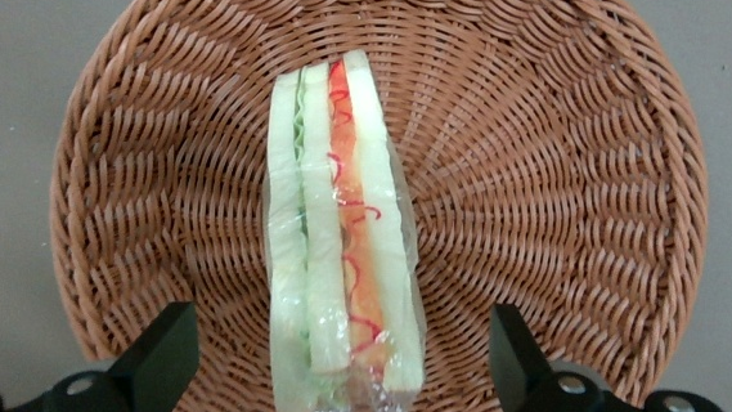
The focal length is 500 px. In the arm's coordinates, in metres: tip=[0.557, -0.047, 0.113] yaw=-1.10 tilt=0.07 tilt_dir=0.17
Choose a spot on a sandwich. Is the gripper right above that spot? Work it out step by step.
Sandwich: pixel (341, 262)
Spot straight below the gripper: (347, 312)
Gap right in the picture ≈ -0.002 m
Gap up in the picture ≈ 0.014 m
Picture right, in the arm's axes = (cos(yaw), sin(yaw)) = (cos(-1.10), sin(-1.10)) = (0.454, -0.891)
Picture up, in the arm's axes = (-sin(yaw), cos(yaw)) = (0.891, 0.454)
Move = gap right × picture right + gap up × picture up = -0.002 × (0.454, -0.891) + 0.014 × (0.891, 0.454) = (0.012, 0.008) m
Goal = tip + move = (0.557, -0.047) + (0.012, 0.008) = (0.569, -0.039) m
Length of the move = √(0.012² + 0.008²) = 0.014 m
Lined up (within 0.02 m)? 0.014 < 0.02, so yes
